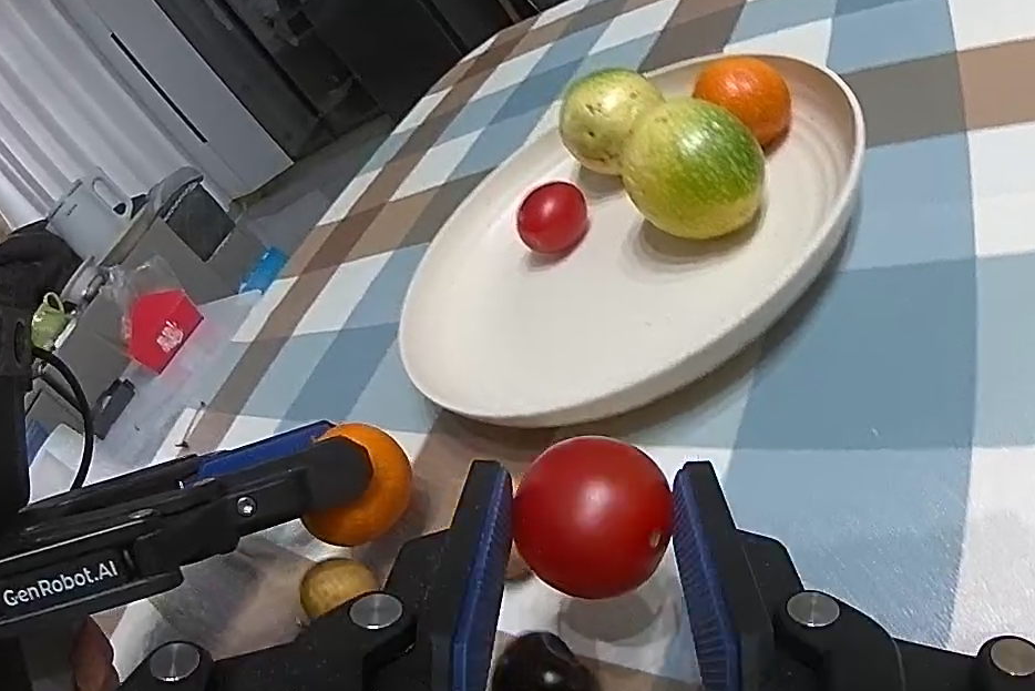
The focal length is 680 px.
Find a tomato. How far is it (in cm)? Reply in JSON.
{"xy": [594, 532], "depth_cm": 11.6}
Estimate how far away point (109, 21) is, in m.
2.493
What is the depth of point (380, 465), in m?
0.201
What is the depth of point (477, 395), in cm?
24.2
